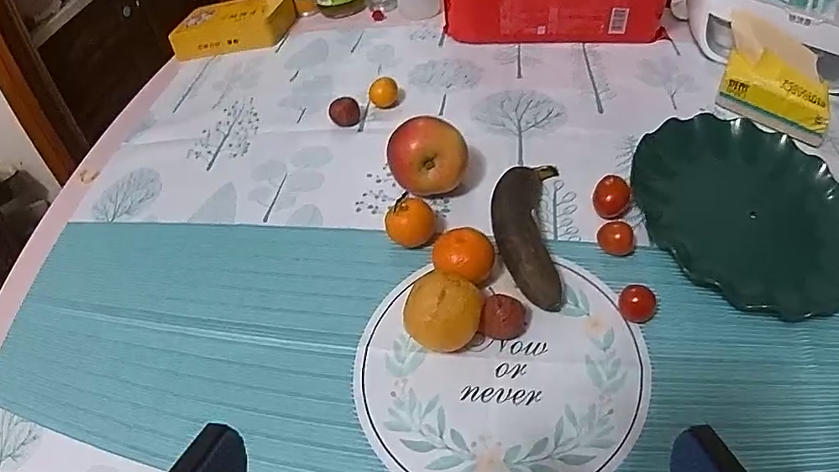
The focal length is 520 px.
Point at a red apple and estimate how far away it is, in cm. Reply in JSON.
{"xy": [427, 154], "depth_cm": 41.4}
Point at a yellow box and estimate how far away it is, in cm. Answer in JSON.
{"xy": [233, 24], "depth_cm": 63.4}
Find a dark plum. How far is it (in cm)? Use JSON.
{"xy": [344, 111], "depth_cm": 50.5}
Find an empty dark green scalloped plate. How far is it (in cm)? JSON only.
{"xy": [750, 216], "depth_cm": 41.1}
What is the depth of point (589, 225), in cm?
42.2
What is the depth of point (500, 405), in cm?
33.6
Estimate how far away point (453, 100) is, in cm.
53.9
